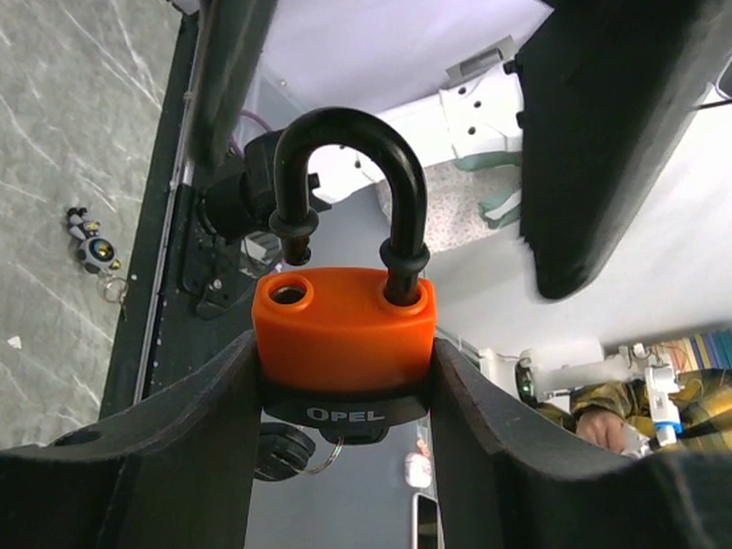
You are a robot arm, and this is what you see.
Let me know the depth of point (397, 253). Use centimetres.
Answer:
10.5 cm.
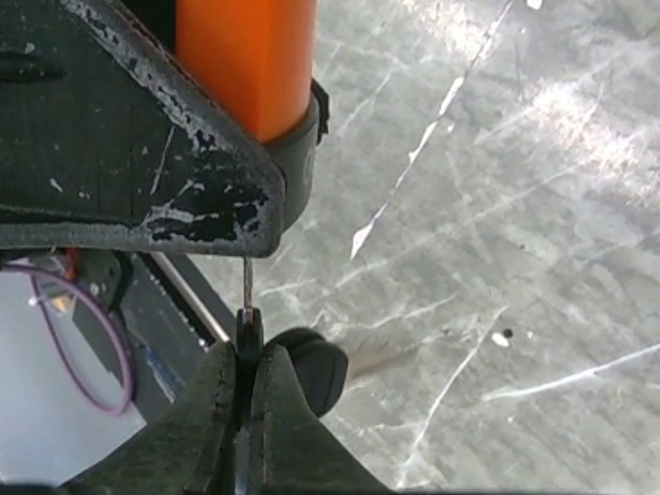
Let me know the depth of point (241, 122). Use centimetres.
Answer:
9.6 cm.
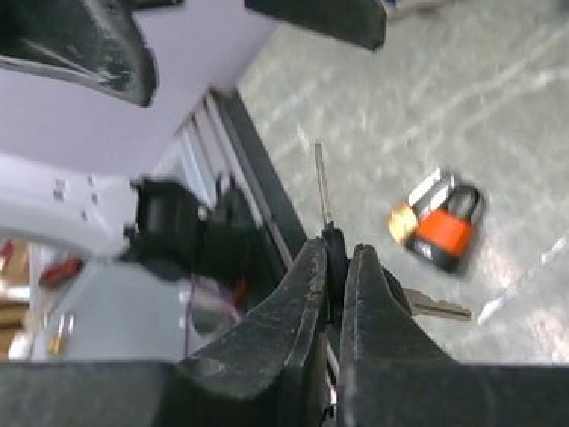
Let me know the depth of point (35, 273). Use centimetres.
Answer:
116.6 cm.
